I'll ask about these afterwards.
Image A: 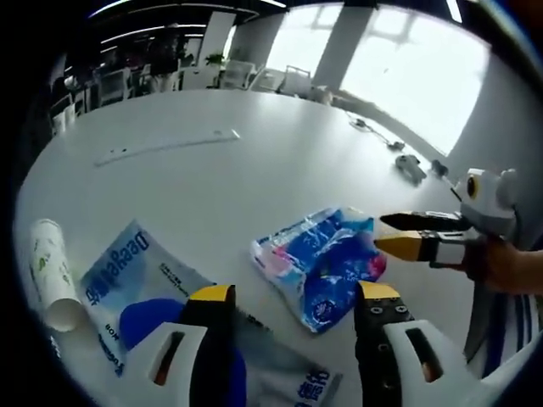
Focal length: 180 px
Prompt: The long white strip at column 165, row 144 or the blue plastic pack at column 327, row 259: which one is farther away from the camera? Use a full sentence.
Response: Ranking the long white strip at column 165, row 144 and the blue plastic pack at column 327, row 259 by depth, the farther comes out as the long white strip.

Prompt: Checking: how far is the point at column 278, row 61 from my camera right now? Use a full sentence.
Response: From where the picture was taken, the point at column 278, row 61 is about 296.7cm away.

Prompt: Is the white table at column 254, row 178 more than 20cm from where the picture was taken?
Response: Yep.

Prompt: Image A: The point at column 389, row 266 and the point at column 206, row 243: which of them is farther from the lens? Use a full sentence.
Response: From the camera's viewpoint, the farther of the point at column 389, row 266 and the point at column 206, row 243 is the point at column 389, row 266.

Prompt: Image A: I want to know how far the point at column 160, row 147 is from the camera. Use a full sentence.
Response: From where the picture was taken, the point at column 160, row 147 is about 24.3cm away.

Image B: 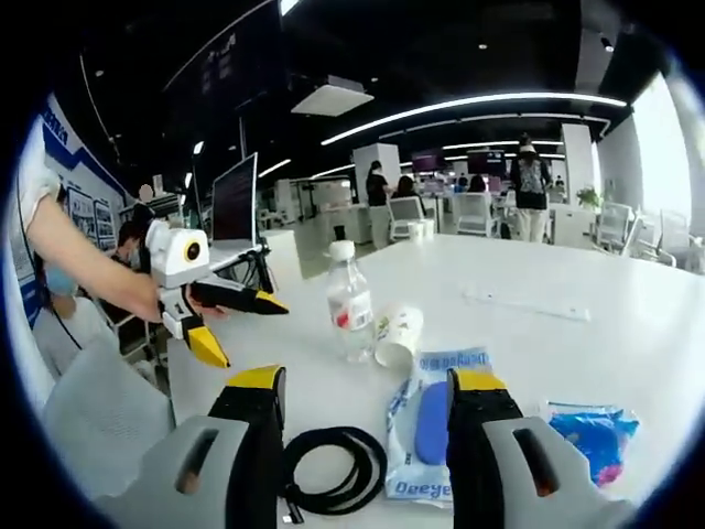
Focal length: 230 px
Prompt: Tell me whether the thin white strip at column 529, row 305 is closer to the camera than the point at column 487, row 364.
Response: Nope.

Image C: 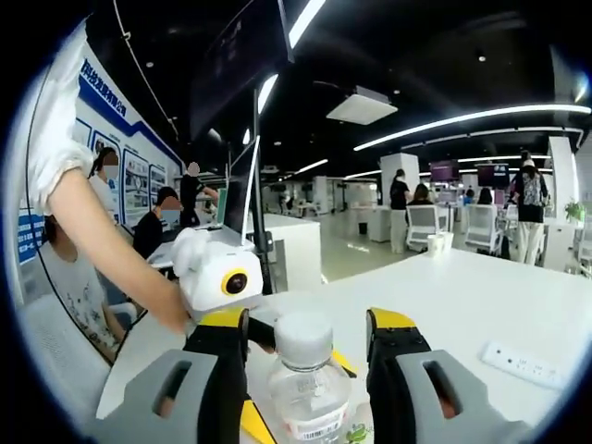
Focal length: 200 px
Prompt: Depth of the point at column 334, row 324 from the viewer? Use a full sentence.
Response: The point at column 334, row 324 lies at roughly 35.0cm from the camera.

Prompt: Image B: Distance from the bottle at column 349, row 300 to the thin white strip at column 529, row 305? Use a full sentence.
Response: Measured point to point, the thin white strip at column 529, row 305 and the bottle at column 349, row 300 are 37.2cm apart.

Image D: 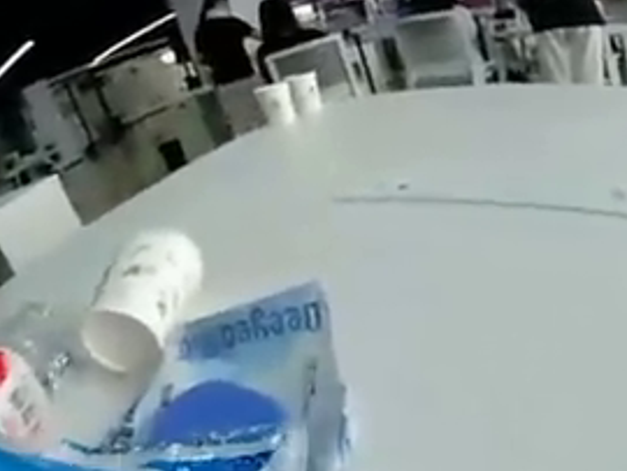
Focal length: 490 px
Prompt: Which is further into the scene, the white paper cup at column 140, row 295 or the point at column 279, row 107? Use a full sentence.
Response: Of the white paper cup at column 140, row 295 and the point at column 279, row 107, the one farther from the camera is the point at column 279, row 107.

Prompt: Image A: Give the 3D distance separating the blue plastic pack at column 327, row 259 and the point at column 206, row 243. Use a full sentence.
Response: The blue plastic pack at column 327, row 259 and the point at column 206, row 243 sit about 11.6cm from each other.

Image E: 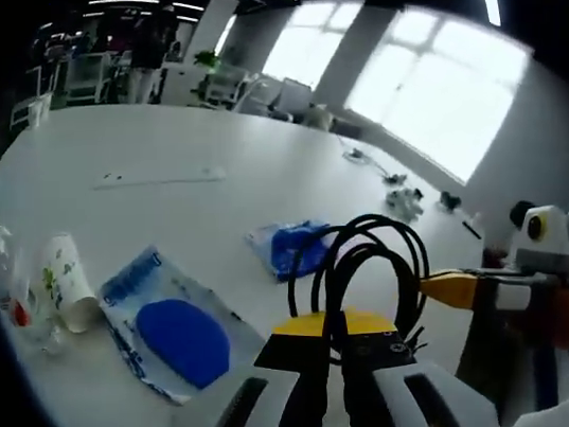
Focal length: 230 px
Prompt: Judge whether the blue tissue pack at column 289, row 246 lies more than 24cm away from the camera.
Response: Yep.

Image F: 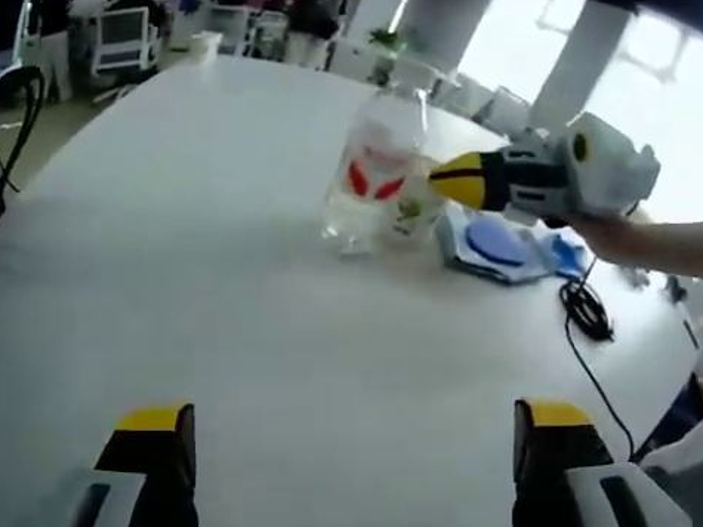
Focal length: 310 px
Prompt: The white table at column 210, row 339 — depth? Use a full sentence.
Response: From the viewpoint of this photo, the white table at column 210, row 339 is 18.6cm away.

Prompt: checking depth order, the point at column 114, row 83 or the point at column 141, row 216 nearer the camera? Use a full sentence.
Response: Comparing the point at column 114, row 83 with the point at column 141, row 216, the nearer to the camera is the point at column 141, row 216.

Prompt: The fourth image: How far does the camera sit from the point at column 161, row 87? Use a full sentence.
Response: From where the picture was taken, the point at column 161, row 87 is about 546.9cm away.

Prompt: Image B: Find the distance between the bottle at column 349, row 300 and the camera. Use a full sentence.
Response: By my estimate, the bottle at column 349, row 300 is 29.4cm from the camera.

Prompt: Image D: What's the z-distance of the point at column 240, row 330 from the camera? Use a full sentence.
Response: Along the camera's viewing axis, the point at column 240, row 330 is 26.2cm out.

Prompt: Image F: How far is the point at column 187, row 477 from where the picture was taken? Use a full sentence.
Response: The point at column 187, row 477 appears at a camera distance of 6.6cm.

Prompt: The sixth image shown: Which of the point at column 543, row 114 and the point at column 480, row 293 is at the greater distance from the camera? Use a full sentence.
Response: When the point at column 543, row 114 and the point at column 480, row 293 are compared by camera distance, the farther is the point at column 543, row 114.

